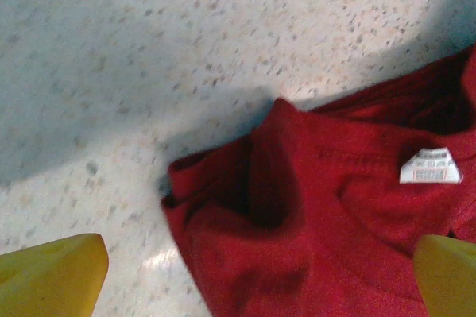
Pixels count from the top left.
In this photo, with respect to the dark red cloth t-shirt at column 296, row 222, does the small white tag appear left or right? Answer: Right.
Moving the gripper 0.03 meters ahead, are its fingertips left short of the small white tag? True or false? Answer: True.
Will moving the gripper forward by 0.04 meters undershoot the dark red cloth t-shirt at column 296, row 222 at the fingertips? True or false? Answer: False.
